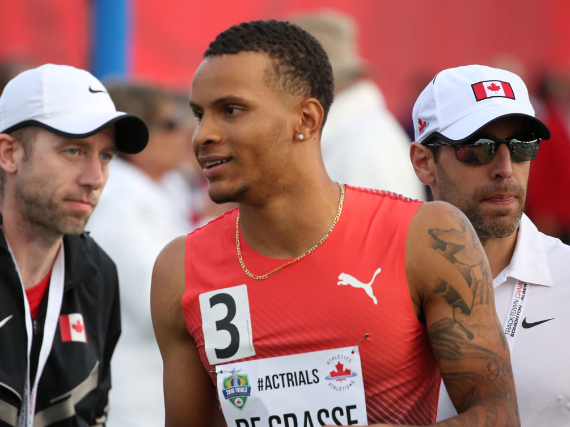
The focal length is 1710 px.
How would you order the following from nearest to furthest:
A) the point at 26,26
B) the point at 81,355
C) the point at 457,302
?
the point at 457,302, the point at 81,355, the point at 26,26

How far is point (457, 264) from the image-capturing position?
5.30 metres

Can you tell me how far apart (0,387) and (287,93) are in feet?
5.77

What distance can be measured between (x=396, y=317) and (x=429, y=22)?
17.9m

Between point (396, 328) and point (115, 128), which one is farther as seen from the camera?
point (115, 128)

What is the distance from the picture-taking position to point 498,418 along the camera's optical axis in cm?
514

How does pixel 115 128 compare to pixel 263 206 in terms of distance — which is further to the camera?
pixel 115 128

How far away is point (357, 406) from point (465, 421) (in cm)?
41

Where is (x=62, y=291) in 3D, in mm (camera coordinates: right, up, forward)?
(-952, -336, 7275)

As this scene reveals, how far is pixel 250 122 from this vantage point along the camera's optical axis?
5.51 meters

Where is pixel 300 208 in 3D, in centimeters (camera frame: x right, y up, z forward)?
(5, 2, 574)

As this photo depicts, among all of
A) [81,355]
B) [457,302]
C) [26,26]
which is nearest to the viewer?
[457,302]

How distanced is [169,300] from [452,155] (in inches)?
46.6

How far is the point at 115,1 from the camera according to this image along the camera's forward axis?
12856mm

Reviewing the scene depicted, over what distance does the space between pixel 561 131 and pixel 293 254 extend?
39.3 feet

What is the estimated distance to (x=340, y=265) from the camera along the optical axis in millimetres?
5574

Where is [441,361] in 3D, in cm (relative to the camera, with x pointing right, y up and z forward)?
(48, -46, 527)

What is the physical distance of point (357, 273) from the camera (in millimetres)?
5504

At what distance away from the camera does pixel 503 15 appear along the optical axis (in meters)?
23.8

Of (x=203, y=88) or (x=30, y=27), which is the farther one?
(x=30, y=27)

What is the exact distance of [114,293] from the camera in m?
7.96

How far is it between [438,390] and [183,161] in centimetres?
964

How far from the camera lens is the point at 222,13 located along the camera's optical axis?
1962cm
